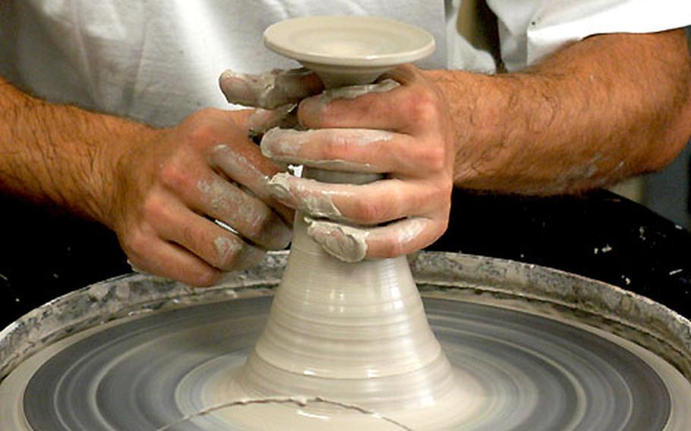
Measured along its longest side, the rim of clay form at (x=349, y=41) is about 8.5 centimetres.
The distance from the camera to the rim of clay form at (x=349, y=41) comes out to 89.5 centimetres.
